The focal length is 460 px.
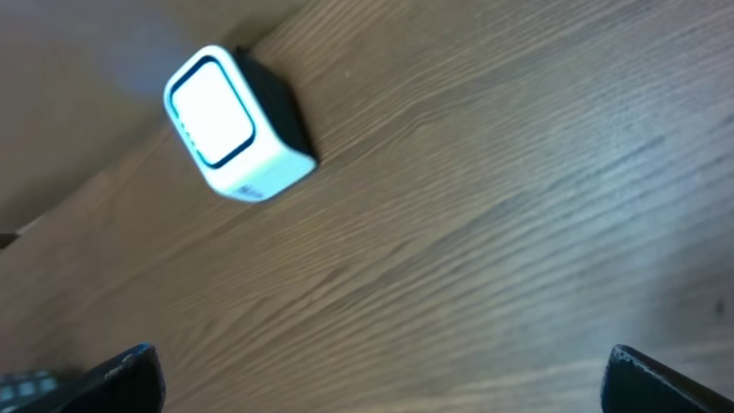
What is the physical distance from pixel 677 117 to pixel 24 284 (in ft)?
3.079

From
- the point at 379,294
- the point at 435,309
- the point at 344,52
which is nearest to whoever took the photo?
the point at 435,309

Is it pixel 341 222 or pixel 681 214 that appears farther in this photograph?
pixel 341 222

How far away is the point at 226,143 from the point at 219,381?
10.36 inches

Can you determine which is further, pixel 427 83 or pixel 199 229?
pixel 199 229

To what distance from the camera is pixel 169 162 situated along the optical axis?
565mm

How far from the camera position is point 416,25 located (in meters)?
0.380

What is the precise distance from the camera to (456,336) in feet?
1.144

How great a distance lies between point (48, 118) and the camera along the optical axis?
1.740 ft

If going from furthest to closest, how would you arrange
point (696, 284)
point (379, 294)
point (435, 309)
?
point (379, 294), point (435, 309), point (696, 284)

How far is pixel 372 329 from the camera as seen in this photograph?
390 mm

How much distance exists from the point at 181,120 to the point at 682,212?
39.8 centimetres

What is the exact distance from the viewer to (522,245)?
1.061 ft

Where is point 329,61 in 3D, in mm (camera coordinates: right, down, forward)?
(-35, -137, 431)

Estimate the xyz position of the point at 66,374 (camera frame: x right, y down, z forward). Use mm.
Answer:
(-423, 237, 652)

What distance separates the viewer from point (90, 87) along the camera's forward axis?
0.498m

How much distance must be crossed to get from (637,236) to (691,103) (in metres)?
0.087

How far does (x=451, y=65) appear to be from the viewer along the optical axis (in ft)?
1.183

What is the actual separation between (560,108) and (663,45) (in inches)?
2.77

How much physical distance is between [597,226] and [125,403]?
0.291 meters

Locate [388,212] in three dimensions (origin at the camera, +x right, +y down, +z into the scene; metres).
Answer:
(0.018, 0.005, 0.388)

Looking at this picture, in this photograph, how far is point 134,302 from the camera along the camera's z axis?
0.594 m

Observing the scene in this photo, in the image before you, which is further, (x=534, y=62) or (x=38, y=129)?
(x=38, y=129)
